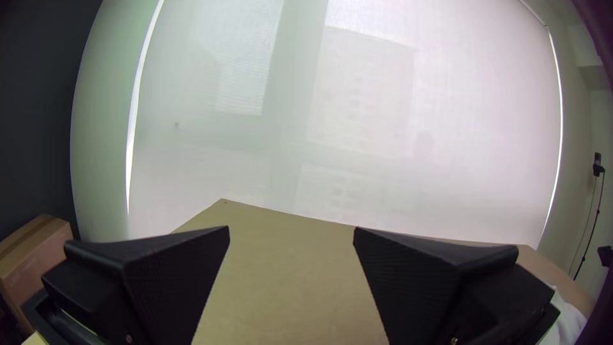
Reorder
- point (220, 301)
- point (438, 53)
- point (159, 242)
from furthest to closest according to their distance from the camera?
point (438, 53)
point (220, 301)
point (159, 242)

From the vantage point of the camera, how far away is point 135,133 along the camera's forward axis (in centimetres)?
60.5

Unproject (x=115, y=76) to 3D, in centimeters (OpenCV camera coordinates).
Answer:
(-68.2, -38.1, 58.3)

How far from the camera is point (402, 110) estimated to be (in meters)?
0.528

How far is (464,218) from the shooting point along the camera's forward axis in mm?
547

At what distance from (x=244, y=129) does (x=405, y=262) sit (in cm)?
55.5

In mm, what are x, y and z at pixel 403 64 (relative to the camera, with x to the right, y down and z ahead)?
(307, -307, 501)

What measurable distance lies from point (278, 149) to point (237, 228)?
0.233m

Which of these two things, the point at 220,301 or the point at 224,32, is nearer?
the point at 220,301

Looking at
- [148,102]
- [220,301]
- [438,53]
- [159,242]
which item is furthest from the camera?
[148,102]

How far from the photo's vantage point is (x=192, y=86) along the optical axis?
56.1 centimetres

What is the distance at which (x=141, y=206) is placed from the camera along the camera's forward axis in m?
0.643

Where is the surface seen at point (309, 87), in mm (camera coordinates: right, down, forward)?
(44, -226, 540)

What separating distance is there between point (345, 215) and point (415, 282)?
0.538 metres

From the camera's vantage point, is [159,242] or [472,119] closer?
[159,242]

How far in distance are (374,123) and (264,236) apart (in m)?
0.392

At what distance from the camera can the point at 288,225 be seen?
0.512 m

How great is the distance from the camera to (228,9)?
1.661 ft

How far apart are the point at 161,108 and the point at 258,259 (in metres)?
0.550

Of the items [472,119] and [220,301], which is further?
[472,119]

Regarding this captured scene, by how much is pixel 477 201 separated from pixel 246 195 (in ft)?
2.435

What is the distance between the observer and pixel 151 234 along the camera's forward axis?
2.149ft

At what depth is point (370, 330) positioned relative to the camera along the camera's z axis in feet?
0.685
